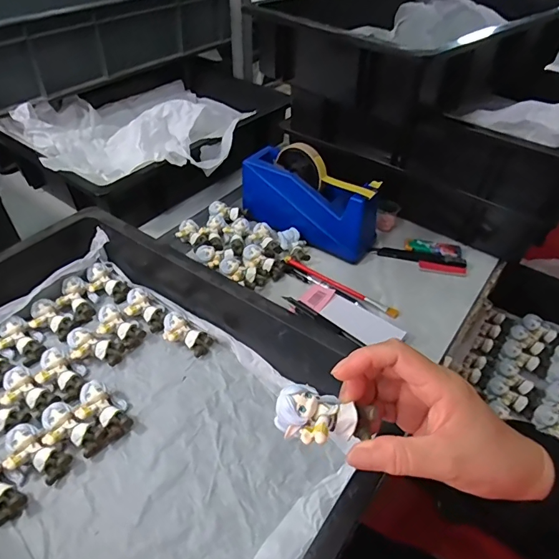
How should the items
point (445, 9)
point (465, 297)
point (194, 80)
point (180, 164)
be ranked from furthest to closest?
point (194, 80) > point (445, 9) > point (180, 164) > point (465, 297)

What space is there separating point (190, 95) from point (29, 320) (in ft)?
2.18

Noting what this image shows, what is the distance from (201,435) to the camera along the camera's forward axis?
40.9 cm

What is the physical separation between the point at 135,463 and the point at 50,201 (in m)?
0.51

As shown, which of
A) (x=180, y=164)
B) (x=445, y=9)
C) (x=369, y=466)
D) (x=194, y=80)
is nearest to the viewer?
(x=369, y=466)

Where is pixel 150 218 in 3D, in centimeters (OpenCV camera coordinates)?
(-20.7, -9.7, 67.9)

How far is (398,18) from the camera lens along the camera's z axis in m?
0.79

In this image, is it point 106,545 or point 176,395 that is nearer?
point 106,545

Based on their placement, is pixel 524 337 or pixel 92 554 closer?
pixel 92 554

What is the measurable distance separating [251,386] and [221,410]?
41 mm

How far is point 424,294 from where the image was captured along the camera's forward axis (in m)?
0.56

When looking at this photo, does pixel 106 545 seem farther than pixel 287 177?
No

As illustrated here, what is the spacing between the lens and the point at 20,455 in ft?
1.22

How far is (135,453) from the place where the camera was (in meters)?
0.39

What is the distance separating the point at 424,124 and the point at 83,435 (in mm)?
610

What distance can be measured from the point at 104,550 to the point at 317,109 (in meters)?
0.62

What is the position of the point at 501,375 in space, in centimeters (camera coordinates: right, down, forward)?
(31.2, 13.4, 59.4)

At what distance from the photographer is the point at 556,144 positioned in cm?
48.0

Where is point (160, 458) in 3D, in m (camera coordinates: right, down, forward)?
(-0.110, 0.165, 0.391)

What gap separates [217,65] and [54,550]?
910 mm

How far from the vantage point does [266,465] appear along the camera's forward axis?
0.39 metres

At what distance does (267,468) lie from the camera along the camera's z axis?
388 millimetres

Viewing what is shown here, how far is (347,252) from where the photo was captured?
0.60 m
